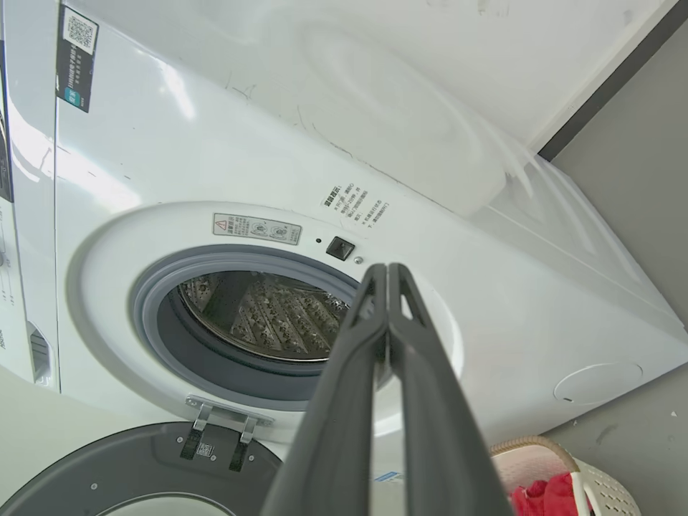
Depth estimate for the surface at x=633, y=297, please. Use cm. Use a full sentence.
Looking through the camera, the surface at x=633, y=297 is about 39.9 centimeters away.
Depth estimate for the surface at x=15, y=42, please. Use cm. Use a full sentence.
Looking through the camera, the surface at x=15, y=42 is about 24.9 centimeters away.
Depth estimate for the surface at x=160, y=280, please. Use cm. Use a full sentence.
Looking through the camera, the surface at x=160, y=280 is about 41.3 centimeters away.
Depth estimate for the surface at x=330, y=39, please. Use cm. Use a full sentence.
Looking through the camera, the surface at x=330, y=39 is about 48.7 centimeters away.
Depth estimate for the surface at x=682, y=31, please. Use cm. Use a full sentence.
Looking through the camera, the surface at x=682, y=31 is about 61.5 centimeters away.
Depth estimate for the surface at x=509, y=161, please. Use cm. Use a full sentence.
Looking through the camera, the surface at x=509, y=161 is about 55.8 centimeters away.
